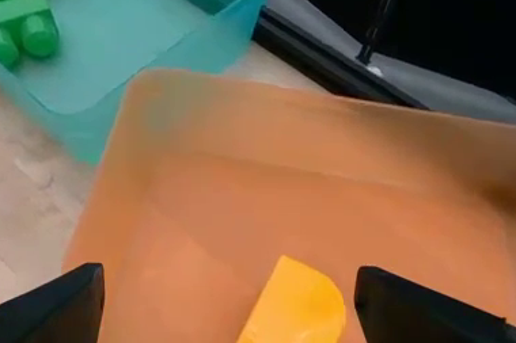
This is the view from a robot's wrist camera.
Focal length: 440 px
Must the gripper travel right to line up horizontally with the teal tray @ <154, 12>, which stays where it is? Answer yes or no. no
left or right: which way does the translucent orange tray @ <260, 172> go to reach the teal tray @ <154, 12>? left
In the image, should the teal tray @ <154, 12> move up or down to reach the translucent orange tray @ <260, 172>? down
